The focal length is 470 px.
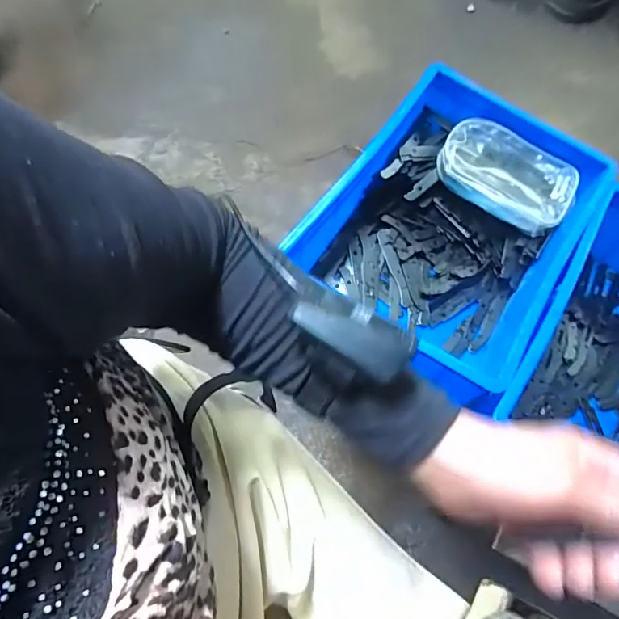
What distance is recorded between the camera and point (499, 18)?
1.823 meters

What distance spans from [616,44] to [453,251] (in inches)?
63.57

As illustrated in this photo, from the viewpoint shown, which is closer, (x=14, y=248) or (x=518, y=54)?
(x=14, y=248)

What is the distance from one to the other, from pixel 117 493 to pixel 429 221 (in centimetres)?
63.0

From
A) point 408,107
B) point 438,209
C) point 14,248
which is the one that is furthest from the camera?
point 438,209

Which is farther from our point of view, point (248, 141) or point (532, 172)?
point (248, 141)

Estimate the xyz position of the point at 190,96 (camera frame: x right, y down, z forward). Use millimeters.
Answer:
(-423, -755, 1653)

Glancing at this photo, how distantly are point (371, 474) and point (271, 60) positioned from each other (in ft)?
4.588

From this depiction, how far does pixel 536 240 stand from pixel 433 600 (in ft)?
1.626

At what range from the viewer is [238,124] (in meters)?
1.640

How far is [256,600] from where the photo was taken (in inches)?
16.67

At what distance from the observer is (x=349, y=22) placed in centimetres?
186.5

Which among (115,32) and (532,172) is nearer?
(532,172)

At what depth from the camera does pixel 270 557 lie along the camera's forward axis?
428mm

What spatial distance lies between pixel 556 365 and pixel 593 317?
0.109 m

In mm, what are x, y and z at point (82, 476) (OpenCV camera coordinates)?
(-92, 68, 189)

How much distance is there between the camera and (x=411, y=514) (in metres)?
1.171

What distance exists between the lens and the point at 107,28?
166.1 cm

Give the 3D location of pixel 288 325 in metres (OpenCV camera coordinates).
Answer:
(-0.013, 0.010, 0.290)

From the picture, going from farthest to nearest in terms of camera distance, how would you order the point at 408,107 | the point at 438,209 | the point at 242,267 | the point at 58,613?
the point at 438,209
the point at 408,107
the point at 242,267
the point at 58,613

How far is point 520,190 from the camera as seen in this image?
665 millimetres

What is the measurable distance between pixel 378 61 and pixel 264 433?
1.847m

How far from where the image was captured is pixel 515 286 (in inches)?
26.61
